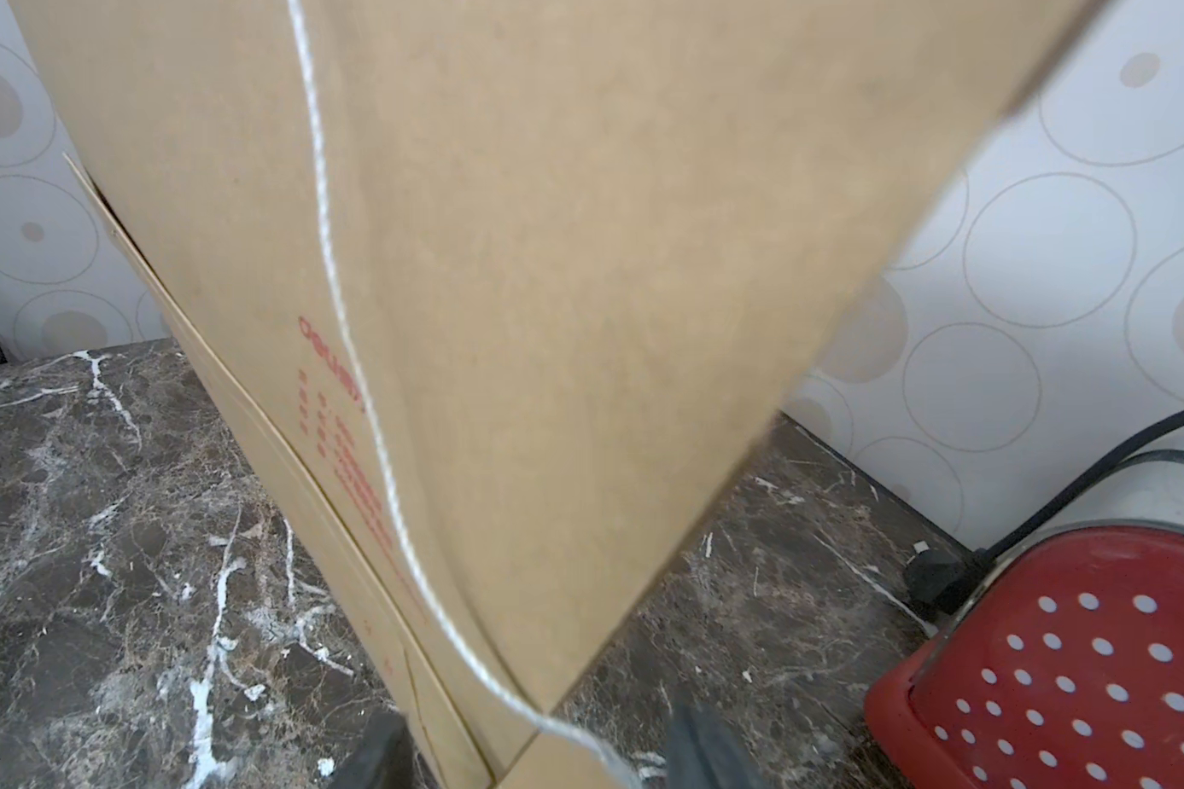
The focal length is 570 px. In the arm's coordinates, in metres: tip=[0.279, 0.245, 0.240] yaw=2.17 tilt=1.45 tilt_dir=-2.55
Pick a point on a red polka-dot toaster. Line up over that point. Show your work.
Red polka-dot toaster: pixel (1123, 724)
Where the gripper would land: below the picture
Offset right in the picture ≈ 0.244 m
Offset up in the picture ≈ 0.078 m
Picture right, in the arm's axes = (cos(yaw), sin(yaw)) = (cos(2.17), sin(2.17)) = (-0.564, 0.826)
Picture up, in the arm's axes = (-sin(yaw), cos(yaw)) = (-0.826, -0.564)
Move = offset right × picture right + offset up × picture up = 0.244 × (-0.564, 0.826) + 0.078 × (-0.826, -0.564) = (-0.202, 0.158) m
New position = tip + move = (0.279, 0.245) + (-0.202, 0.158) = (0.077, 0.403) m
Length of the move = √((-0.202)² + 0.158²) = 0.256 m
Already lined up (within 0.02 m)? 0.256 ≥ 0.02, so no
